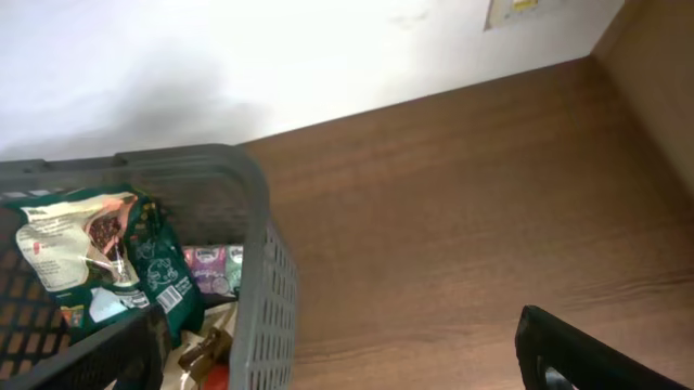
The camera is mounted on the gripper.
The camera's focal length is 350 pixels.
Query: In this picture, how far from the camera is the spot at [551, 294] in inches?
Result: 19.8in
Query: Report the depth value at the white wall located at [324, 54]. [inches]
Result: 21.5in
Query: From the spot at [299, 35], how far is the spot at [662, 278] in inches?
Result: 24.3in
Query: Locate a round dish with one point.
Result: This image doesn't seem to have a round dish in it.
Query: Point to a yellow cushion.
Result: There isn't a yellow cushion in this view.
